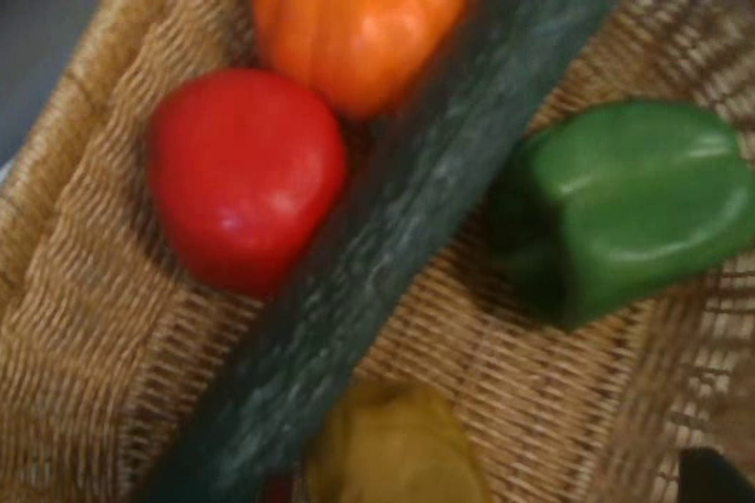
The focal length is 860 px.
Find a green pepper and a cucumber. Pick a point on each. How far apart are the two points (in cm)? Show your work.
Green pepper: at (624, 200), depth ≈ 28.0 cm
Cucumber: at (396, 242), depth ≈ 26.8 cm
Offset across the image ≈ 7.6 cm
Depth offset = 28.0 − 26.8 = 1.2 cm
Straight-line distance = √(offset across the image² + depth offset²) = √(7.6² + 1.2²) = 7.7 cm
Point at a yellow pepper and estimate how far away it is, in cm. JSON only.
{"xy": [409, 499], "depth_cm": 26.8}
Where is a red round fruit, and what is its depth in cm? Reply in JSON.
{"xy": [247, 174], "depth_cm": 28.3}
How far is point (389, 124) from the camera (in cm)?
28.8
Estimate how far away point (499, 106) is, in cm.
27.5
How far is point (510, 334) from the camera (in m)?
0.333
